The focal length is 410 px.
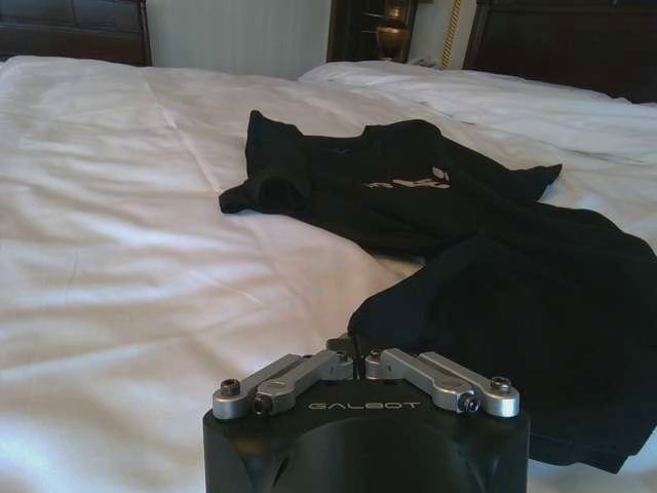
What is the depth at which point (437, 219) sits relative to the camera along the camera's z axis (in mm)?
432

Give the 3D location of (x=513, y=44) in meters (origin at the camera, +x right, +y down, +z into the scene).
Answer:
(0.930, -1.056, 2.035)

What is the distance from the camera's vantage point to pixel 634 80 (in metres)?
1.61

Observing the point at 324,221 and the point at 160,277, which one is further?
the point at 324,221

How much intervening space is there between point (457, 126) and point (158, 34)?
2918mm

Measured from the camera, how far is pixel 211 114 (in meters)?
0.80

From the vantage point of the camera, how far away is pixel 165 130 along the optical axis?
2.091 ft

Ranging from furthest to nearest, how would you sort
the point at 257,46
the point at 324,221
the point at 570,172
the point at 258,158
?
the point at 257,46 > the point at 570,172 > the point at 258,158 > the point at 324,221

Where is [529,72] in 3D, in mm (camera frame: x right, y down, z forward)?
(986, -895, 1990)

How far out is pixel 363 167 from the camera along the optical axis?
24.76 inches

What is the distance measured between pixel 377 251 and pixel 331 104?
75.0 cm

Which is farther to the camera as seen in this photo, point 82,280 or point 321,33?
point 321,33

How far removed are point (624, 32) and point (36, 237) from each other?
6.913 ft

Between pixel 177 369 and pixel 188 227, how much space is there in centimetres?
16.5

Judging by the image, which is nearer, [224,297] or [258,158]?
[224,297]

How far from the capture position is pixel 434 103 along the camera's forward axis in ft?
3.93

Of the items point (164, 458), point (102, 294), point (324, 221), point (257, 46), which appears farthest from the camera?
point (257, 46)

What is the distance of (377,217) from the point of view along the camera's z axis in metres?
0.43

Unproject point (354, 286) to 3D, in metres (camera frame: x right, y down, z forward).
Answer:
(0.019, 0.026, 0.316)

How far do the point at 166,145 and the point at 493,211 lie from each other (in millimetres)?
450

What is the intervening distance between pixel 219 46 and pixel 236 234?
343.4cm

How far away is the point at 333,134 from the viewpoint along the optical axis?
2.545ft

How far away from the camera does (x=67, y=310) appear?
26.8 cm
